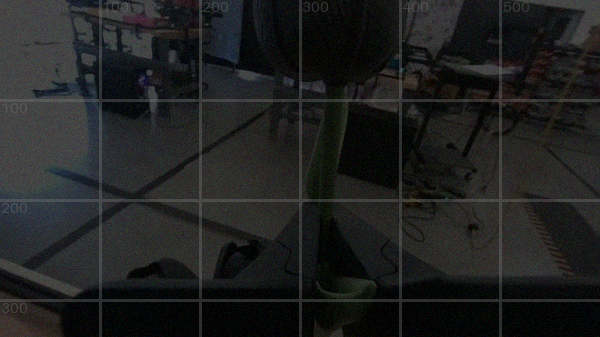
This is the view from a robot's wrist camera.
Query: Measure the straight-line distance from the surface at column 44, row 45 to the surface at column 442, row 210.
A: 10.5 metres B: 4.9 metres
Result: B
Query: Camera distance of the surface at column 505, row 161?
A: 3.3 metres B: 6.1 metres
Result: A
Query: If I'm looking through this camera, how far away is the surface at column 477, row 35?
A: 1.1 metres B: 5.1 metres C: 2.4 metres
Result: C
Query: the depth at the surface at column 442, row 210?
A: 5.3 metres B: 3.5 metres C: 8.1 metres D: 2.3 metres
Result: D
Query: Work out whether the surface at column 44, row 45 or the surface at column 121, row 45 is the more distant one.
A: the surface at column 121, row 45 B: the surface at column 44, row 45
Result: B
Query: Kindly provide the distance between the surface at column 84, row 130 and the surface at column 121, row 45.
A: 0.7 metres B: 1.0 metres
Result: B
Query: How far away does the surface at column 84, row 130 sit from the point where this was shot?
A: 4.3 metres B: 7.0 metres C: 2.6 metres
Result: C
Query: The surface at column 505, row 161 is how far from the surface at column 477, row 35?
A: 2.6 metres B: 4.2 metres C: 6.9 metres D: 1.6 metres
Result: D
